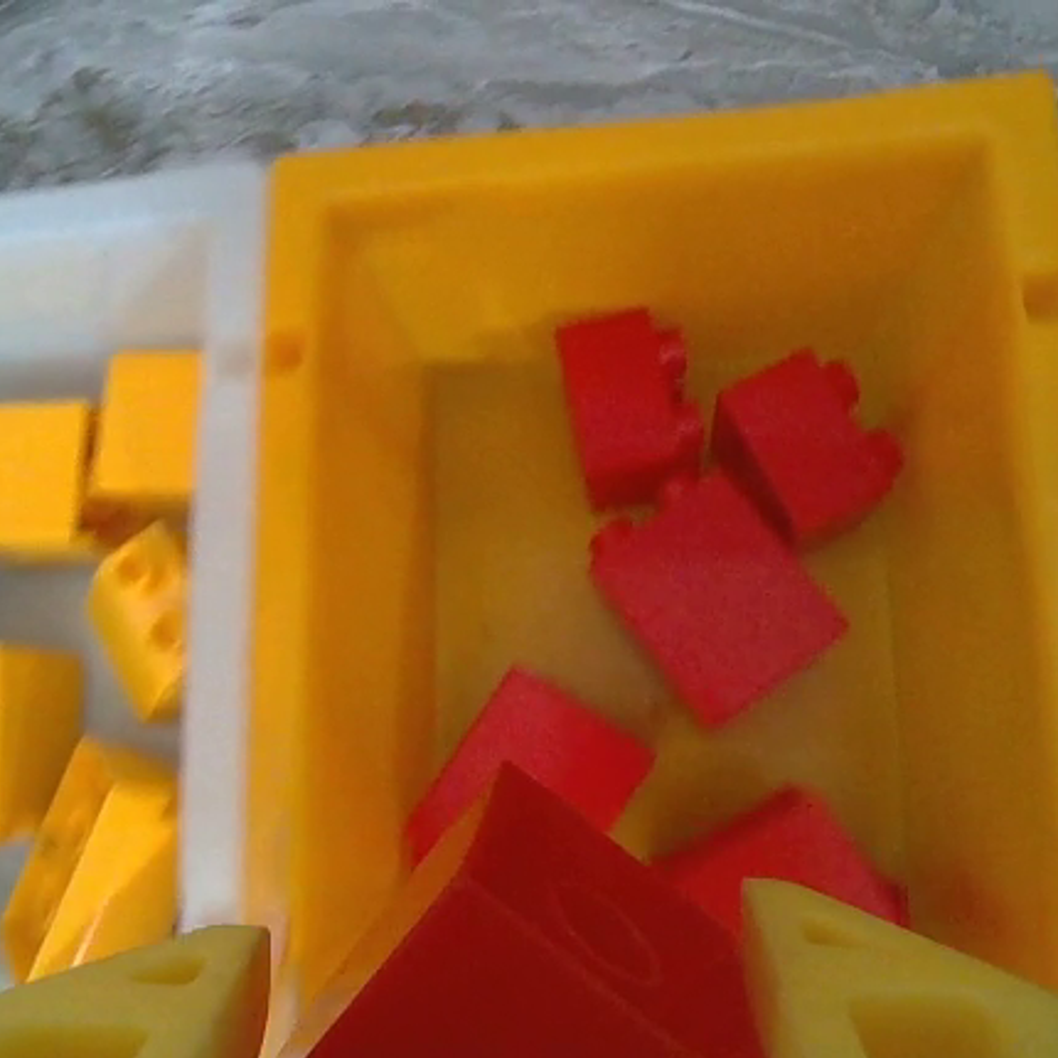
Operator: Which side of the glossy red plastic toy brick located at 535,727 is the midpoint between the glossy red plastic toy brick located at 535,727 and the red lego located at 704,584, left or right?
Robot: Right
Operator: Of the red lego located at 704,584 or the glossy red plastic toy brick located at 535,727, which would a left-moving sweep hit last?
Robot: The glossy red plastic toy brick
